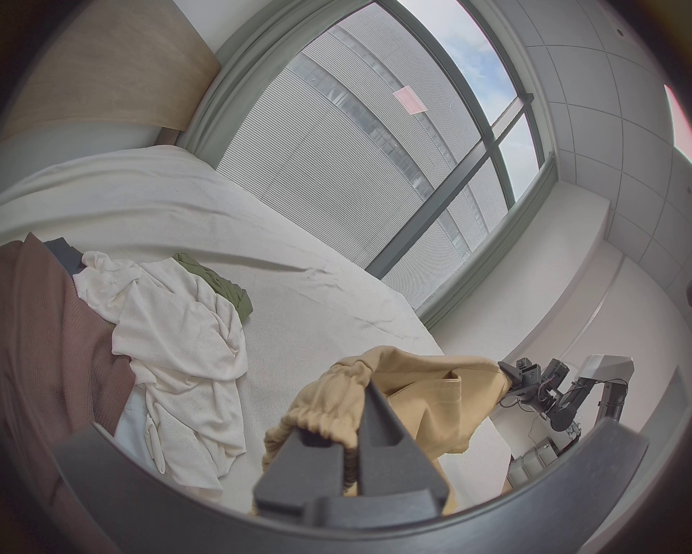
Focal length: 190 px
In the real scene, pixel (205, 132) and pixel (265, 179) are separated by 43.2 centimeters, point to point.
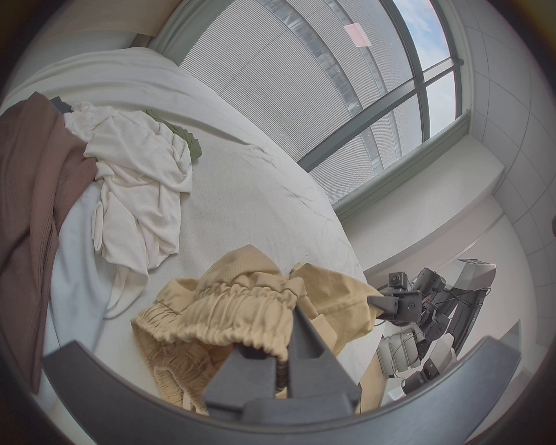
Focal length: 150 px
In the real scene, pixel (215, 147) and pixel (300, 118) are separated by 106.2 centimeters, point to point.
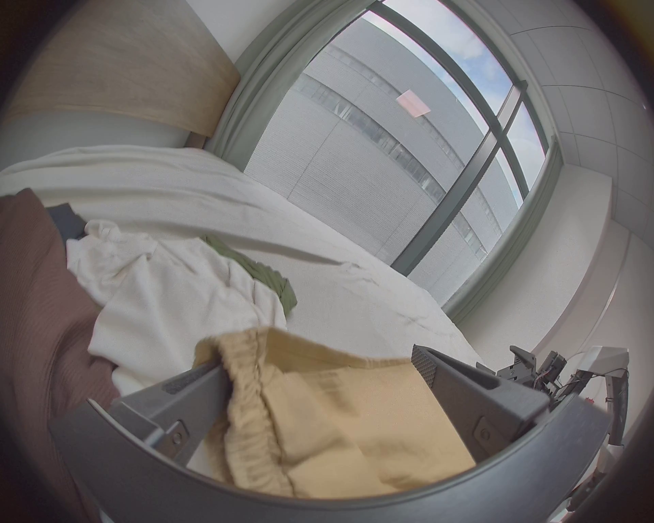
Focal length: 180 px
In the real scene, pixel (475, 238) and pixel (304, 239) are separated by 162.6 centimeters, point to point.
